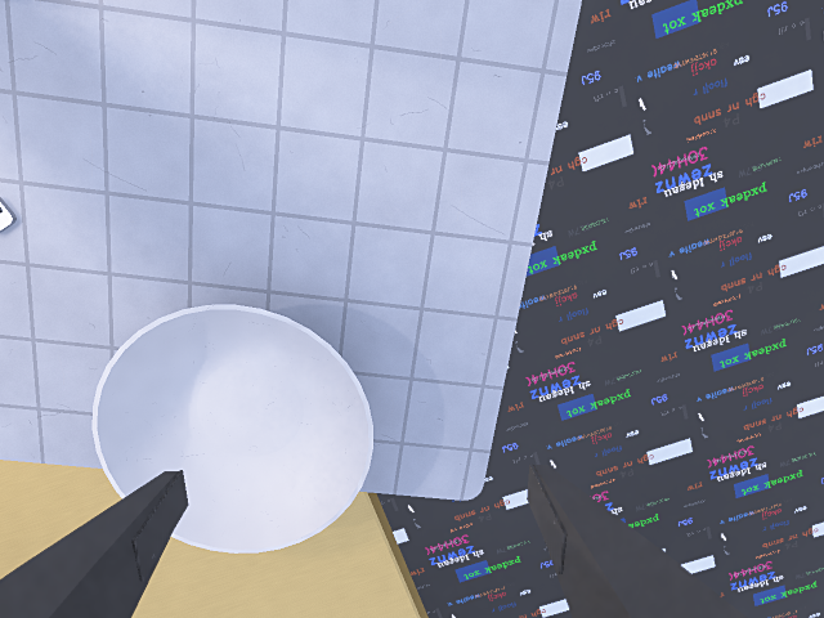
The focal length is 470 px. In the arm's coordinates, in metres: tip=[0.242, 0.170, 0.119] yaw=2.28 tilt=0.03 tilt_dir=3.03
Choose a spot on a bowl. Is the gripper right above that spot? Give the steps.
Bowl: pixel (236, 425)
Going straight down, the gripper lands at: (366, 313)
Gap right in the picture ~ -0.093 m
Gap up in the picture ~ -0.078 m
Picture right, in the arm's axes = (cos(yaw), sin(yaw)) = (cos(2.28), sin(2.28)) = (-0.651, 0.759)
Picture up, in the arm's axes = (-sin(yaw), cos(yaw)) = (-0.759, -0.651)
Move = gap right * picture right + gap up * picture up = -0.093 * (-0.651, 0.759) + (-0.078) * (-0.759, -0.651) = (0.120, -0.020) m
Goal = tip + move = (0.242, 0.170) + (0.120, -0.020) = (0.362, 0.150) m
Length of the move = sqrt(0.120**2 + (-0.020)**2) = 0.122 m
Lined up (within 0.02 m)? 0.122 >= 0.02, so no
